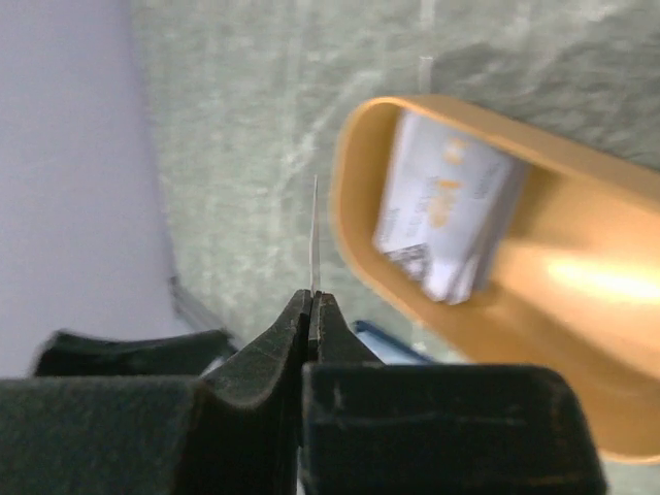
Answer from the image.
Q1. Guess how far the surface at (129, 134) is from the lens. (Unit: inches) Number only.
A1. 25.1

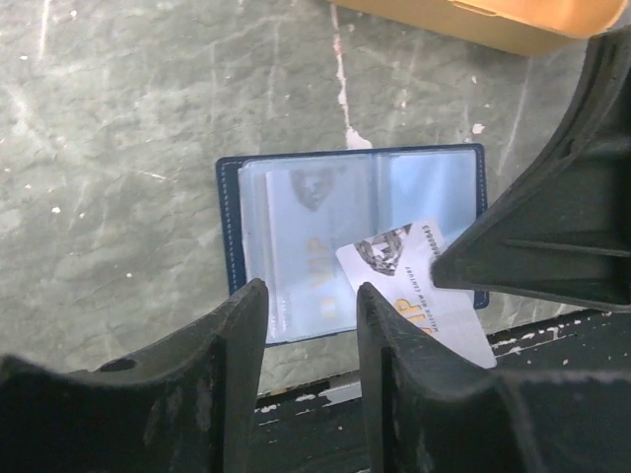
Q2. Guess how far the surface at (309, 38) is from the lens. (Unit: inches) Number only.
A2. 8.8

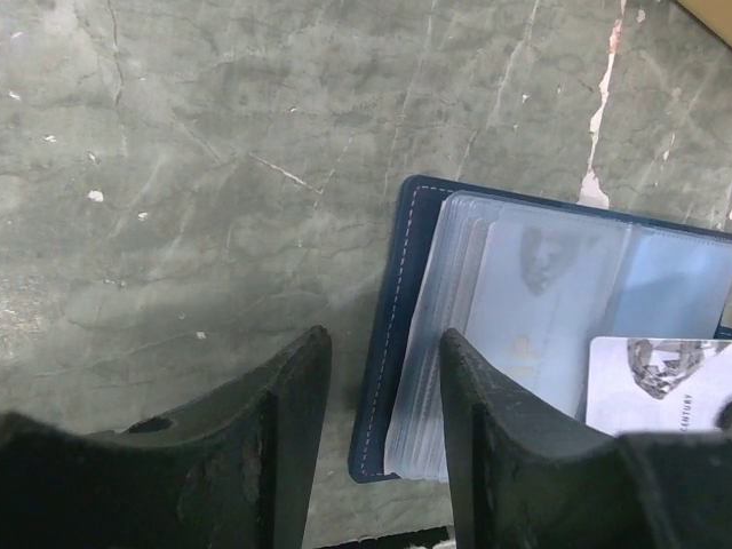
Q3. Guess how far the surface at (698, 209) is from the lens. (Unit: inches) Number only.
A3. 7.5

